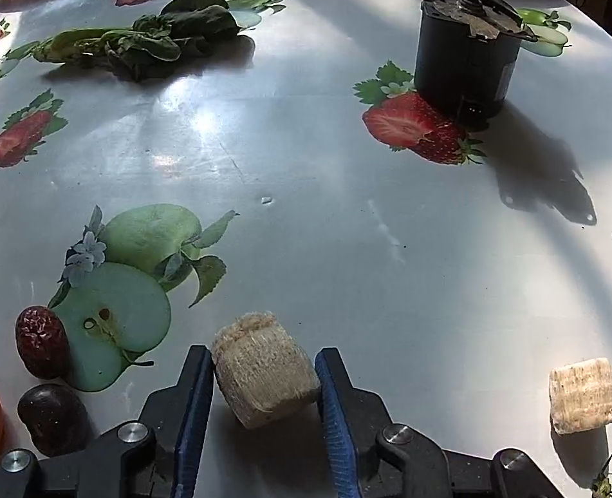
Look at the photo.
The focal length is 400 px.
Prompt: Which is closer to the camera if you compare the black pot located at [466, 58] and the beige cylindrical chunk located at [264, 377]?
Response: Looks like the beige cylindrical chunk.

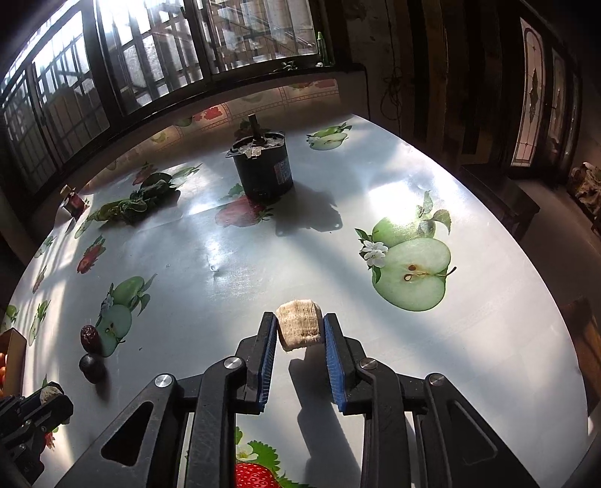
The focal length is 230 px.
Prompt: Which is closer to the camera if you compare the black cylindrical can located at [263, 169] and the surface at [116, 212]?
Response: Looks like the black cylindrical can located at [263, 169].

